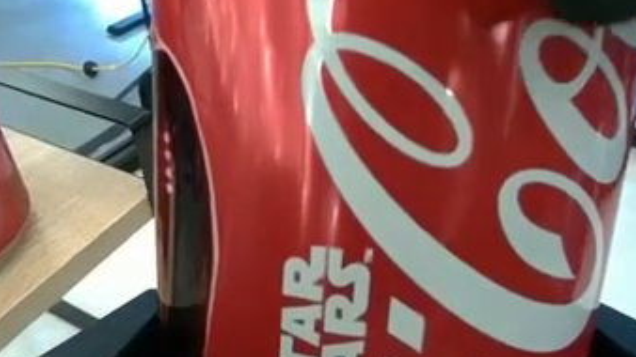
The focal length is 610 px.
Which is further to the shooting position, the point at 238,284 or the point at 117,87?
the point at 117,87

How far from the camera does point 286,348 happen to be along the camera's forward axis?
68 mm

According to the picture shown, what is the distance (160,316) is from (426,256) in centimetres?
4.3

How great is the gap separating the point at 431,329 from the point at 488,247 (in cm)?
1.1

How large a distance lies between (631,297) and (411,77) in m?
0.368

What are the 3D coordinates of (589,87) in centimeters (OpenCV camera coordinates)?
(2.8, -0.9, 6.6)

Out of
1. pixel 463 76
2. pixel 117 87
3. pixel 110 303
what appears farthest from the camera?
pixel 117 87

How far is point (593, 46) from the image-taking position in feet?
0.215

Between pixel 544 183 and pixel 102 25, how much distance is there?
3020 mm

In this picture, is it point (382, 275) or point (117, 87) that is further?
point (117, 87)

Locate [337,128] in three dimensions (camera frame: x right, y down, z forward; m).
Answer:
(0.002, -0.005, 0.064)

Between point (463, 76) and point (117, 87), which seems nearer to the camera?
point (463, 76)

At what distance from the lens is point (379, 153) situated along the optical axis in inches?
2.52

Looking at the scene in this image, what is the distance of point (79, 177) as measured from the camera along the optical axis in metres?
0.235

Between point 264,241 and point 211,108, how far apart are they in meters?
0.016

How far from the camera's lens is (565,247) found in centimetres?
6.8

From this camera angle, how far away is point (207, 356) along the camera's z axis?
73mm

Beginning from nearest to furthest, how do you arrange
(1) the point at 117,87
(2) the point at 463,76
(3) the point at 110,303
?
1. (2) the point at 463,76
2. (3) the point at 110,303
3. (1) the point at 117,87

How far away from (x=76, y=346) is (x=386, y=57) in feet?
0.173

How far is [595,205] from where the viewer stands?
0.228 feet

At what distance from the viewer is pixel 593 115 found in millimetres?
67

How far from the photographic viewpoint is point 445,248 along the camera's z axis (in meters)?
0.065

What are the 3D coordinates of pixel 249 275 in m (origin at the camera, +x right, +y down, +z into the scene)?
(-0.008, 0.011, 0.068)
